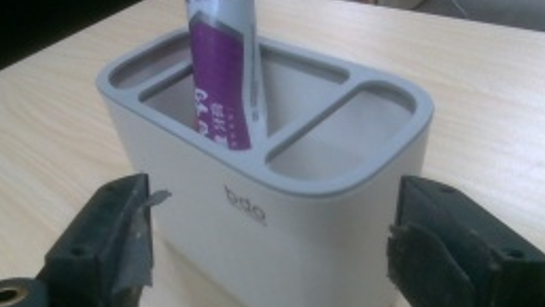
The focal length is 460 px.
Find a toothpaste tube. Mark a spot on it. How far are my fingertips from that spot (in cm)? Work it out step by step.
Where the fingertips would meet: pixel (266, 202), depth ≈ 11.2 cm
Toothpaste tube: pixel (230, 98), depth ≈ 21.2 cm
Forward = object depth − fingertip depth = 21.2 − 11.2 = 10.0 cm
Right of the fingertips ≈ -0.9 cm
Down from the fingertips ≈ -4.2 cm
Distance = √(forward² + right² + down²) = √(10.0² + (-0.9)² + (-4.2)²) = 10.9 cm
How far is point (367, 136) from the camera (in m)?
0.197
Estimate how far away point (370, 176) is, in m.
0.145
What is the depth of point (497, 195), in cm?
27.8
